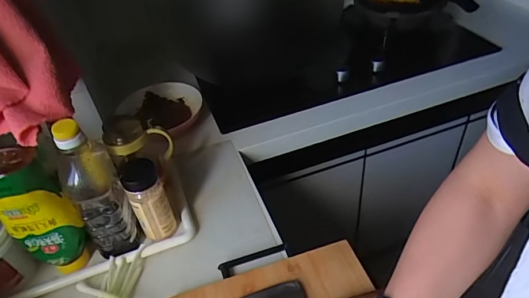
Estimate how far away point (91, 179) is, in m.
0.59
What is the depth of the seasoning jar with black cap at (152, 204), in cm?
66.2
